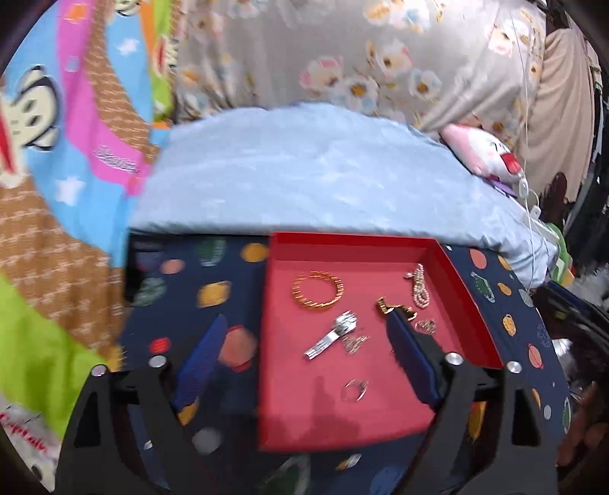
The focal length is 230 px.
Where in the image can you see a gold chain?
(382, 306)

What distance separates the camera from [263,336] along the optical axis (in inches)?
7.32

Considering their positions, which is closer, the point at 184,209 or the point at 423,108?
the point at 184,209

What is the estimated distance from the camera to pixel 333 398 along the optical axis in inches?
7.45

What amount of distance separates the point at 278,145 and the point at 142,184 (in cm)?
36.8

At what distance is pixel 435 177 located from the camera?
0.587m

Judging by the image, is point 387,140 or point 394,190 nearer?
point 394,190

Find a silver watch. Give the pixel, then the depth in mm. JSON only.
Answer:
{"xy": [331, 339], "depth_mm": 230}

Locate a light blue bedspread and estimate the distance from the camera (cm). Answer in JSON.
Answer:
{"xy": [305, 179], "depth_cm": 44.4}

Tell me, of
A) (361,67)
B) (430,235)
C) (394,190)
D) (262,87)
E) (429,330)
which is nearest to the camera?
(429,330)

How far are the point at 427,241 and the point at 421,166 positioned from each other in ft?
1.471

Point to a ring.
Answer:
(356, 389)

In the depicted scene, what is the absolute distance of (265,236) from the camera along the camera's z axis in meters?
0.359

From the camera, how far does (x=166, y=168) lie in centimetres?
43.6

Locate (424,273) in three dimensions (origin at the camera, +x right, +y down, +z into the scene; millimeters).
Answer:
(185, 41, 325)

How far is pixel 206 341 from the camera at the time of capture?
8.8 centimetres

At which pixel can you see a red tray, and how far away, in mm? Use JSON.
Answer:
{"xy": [358, 244], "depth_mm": 312}

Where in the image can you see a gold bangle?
(318, 291)

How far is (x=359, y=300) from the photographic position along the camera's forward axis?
0.282 meters

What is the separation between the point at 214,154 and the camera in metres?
0.506

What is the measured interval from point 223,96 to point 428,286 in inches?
41.97

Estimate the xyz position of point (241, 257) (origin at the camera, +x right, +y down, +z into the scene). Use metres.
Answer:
(-0.090, 0.014, 0.324)

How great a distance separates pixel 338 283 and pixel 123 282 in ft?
1.034
